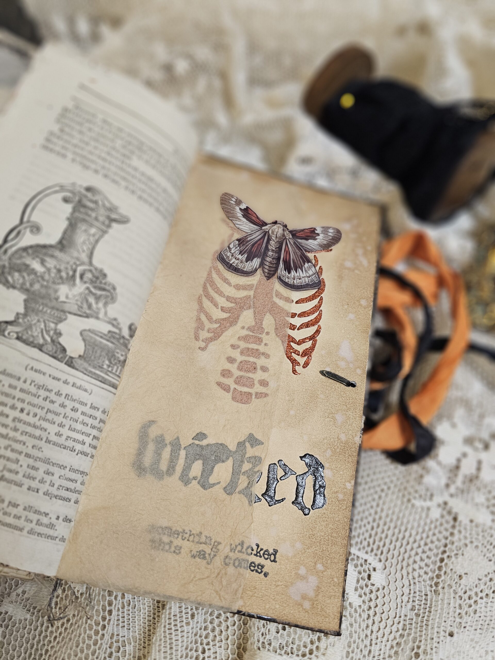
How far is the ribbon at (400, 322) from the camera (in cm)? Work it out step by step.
Edge pixels: (421, 231), (397, 451)
True span ≈ 9.3 cm
Span in pixels = sqrt((421 - 397)^2 + (451 - 231)^2) = 221 px
Focal length ≈ 440 px
Depth = focal length * true span / span in pixels = 440 * 9.3 / 221 = 18.5 cm
